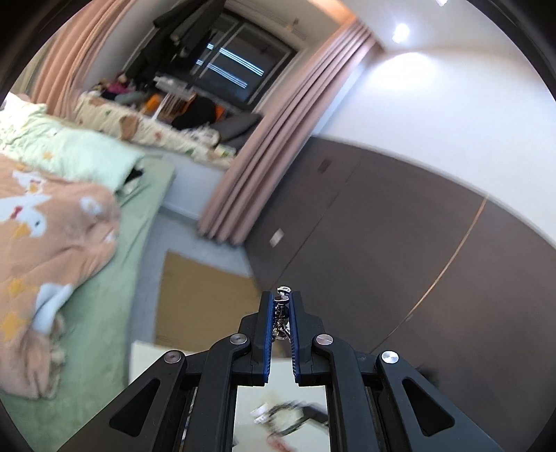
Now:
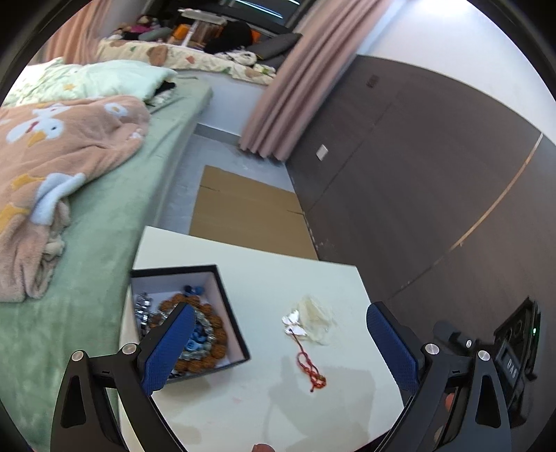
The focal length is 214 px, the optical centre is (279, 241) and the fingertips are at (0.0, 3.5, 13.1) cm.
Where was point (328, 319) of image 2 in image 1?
[290, 404]
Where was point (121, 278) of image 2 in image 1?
[120, 386]
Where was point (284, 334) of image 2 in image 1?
[254, 424]
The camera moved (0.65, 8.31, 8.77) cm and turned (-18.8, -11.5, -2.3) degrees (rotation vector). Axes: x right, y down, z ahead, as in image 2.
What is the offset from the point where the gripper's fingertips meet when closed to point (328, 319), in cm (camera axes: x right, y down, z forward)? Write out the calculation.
Match in image 1: (290, 404)
Lens distortion: too large to triangulate
Depth by eye ≈ 33.9 cm
Right of the camera ≈ 8.3 cm
Down from the camera ≈ 13.1 cm
From the fingertips = (right, down, depth) - fingertips = (8.3, 13.1, 33.9) - (0.0, 3.5, 13.1) = (8.3, 9.6, 20.8) cm
Between the fingers? no
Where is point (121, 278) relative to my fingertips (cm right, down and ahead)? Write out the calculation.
Match in image 1: (120, 386)
Lens distortion: too large to triangulate
Depth by eye ≈ 22.5 cm
Right of the camera ≈ -21.0 cm
Down from the camera ≈ 4.9 cm
From the fingertips = (right, down, depth) - fingertips = (-21.0, 4.9, 22.5) - (0.0, 3.5, 13.1) = (-21.0, 1.4, 9.4) cm
Between the fingers? no
